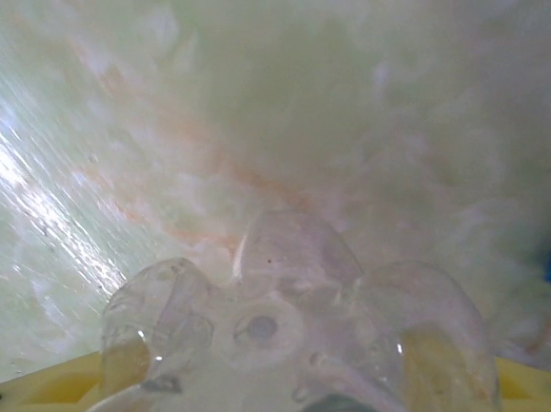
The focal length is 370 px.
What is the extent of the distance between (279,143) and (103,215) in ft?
0.257

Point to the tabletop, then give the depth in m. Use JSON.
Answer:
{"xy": [249, 91], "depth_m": 0.147}

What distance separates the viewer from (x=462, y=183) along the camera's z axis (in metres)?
0.172

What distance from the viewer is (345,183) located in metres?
0.163

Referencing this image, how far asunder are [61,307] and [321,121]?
0.451 ft

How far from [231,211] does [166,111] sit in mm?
48

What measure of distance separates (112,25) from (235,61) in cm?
4.6

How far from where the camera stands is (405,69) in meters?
0.154

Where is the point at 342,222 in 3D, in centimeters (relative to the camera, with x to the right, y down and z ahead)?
(3.0, 0.7, 16.8)

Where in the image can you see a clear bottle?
[286,330]

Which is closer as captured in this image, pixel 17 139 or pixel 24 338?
pixel 17 139

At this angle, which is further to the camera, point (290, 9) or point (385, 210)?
point (385, 210)

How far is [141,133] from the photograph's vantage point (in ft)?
0.474

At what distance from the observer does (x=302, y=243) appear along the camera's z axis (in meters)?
0.168

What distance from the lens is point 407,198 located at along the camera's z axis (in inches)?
6.67

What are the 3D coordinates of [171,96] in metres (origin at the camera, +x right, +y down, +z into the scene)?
(-0.040, -0.042, 0.143)

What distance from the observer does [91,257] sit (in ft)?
0.508

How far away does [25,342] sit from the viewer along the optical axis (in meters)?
0.160

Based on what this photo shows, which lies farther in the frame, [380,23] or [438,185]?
[438,185]
